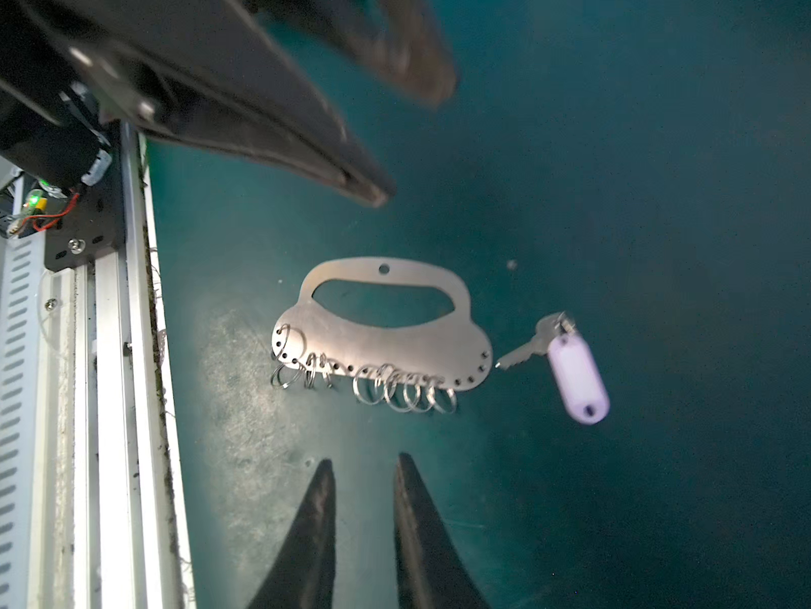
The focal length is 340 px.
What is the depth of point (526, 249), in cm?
24.5
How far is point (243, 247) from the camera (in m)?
0.283
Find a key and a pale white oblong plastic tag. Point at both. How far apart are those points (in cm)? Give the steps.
Key: pixel (553, 324), depth ≈ 22.3 cm
Pale white oblong plastic tag: pixel (570, 356), depth ≈ 21.1 cm
Difference in the image plane ≈ 1.7 cm
Depth difference = 22.3 - 21.1 = 1.2 cm
Distance = √(difference in the image plane² + depth difference²) = √(1.7² + 1.2²) = 2.1 cm
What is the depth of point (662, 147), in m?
0.257
